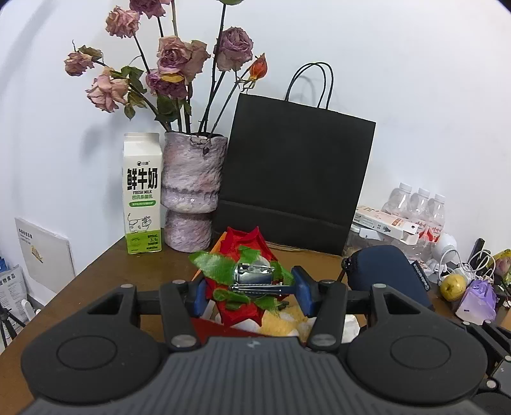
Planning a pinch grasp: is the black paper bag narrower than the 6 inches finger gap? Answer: Nope
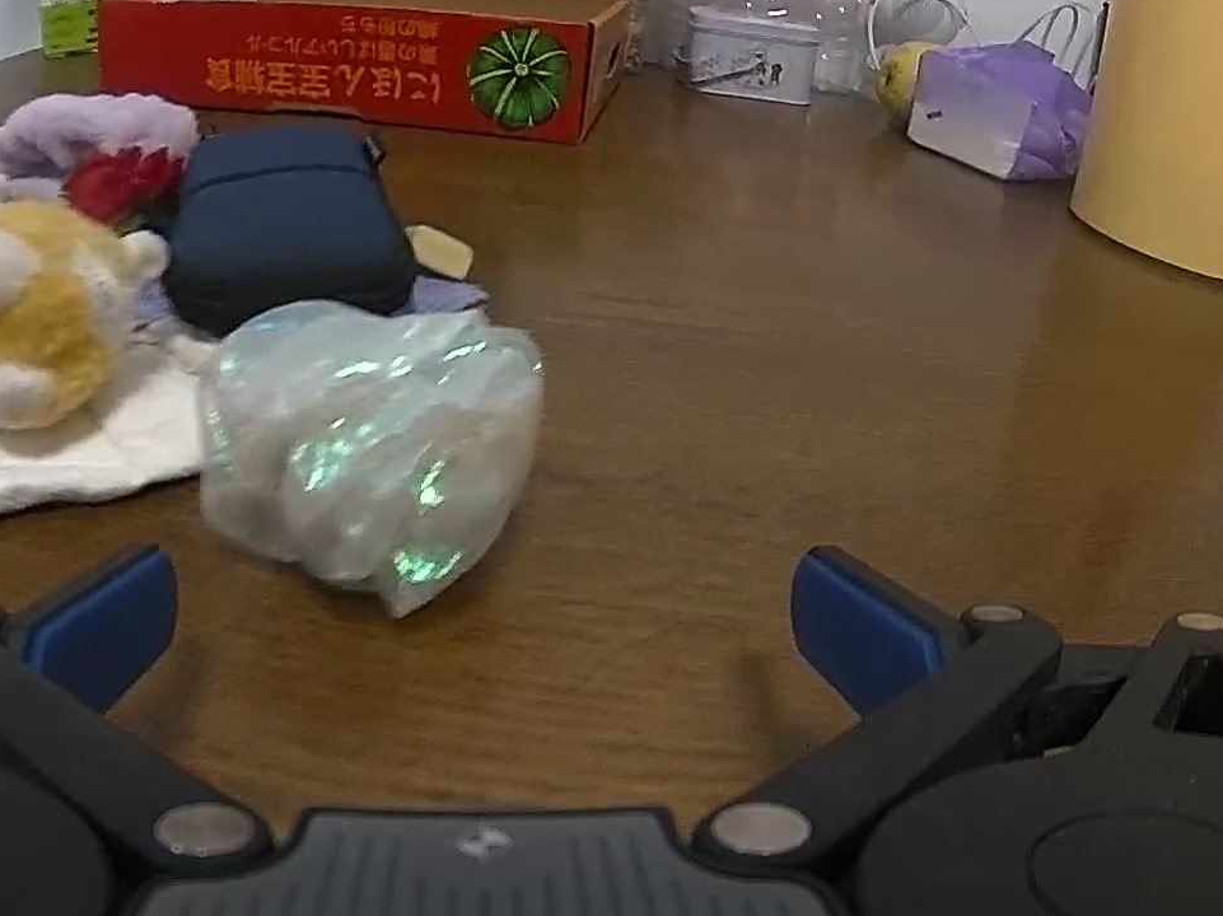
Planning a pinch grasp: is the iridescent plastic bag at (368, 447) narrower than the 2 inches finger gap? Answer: Nope
